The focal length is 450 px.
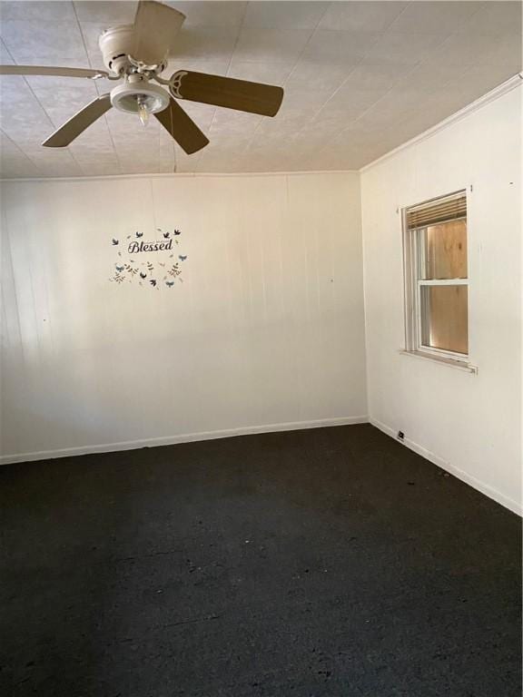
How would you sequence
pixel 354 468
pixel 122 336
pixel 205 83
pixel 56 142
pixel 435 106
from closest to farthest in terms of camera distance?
pixel 205 83, pixel 56 142, pixel 435 106, pixel 354 468, pixel 122 336

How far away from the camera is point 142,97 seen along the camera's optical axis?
5.81 ft

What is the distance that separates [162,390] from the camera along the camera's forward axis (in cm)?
431

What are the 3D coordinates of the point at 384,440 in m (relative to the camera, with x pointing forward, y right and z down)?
(4.10, 1.12, 0.84)

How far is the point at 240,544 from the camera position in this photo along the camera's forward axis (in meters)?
2.62

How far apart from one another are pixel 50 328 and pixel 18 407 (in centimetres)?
77

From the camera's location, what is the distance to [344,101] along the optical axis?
8.57 feet

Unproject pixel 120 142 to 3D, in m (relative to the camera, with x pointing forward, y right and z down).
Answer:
(3.10, -0.97, -1.42)

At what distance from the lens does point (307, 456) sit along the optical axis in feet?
12.6

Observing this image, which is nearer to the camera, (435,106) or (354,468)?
(435,106)

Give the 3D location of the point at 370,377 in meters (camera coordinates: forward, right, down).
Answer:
(4.57, 1.10, 0.29)

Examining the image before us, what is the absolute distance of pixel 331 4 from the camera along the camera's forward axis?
1683 mm

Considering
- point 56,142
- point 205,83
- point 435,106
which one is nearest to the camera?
point 205,83

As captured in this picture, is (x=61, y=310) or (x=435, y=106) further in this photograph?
(x=61, y=310)

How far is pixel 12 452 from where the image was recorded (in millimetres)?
4117

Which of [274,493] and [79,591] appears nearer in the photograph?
[79,591]

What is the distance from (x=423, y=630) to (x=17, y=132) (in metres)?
3.46

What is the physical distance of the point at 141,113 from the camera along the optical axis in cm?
184

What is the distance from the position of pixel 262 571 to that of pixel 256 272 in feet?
9.01

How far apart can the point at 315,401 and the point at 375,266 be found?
1.46m

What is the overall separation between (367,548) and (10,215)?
3.84 m

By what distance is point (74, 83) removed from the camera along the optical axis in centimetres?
218

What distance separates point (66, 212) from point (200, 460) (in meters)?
2.48
